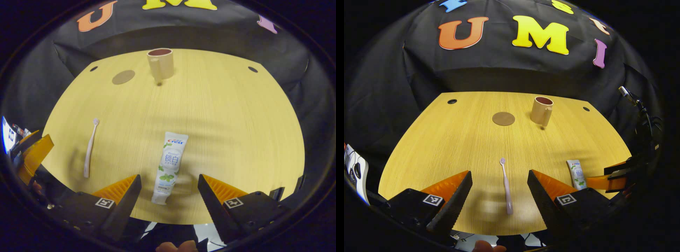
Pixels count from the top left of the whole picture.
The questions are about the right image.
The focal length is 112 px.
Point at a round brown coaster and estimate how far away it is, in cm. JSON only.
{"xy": [504, 118], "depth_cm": 39.3}
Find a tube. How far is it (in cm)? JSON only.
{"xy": [576, 174], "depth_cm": 21.3}
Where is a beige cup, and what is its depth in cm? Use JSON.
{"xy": [541, 110], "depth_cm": 33.5}
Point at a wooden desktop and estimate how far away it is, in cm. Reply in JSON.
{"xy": [446, 140], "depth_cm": 30.4}
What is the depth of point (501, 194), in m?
0.195
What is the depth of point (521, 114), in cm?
42.0
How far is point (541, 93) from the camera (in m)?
0.589
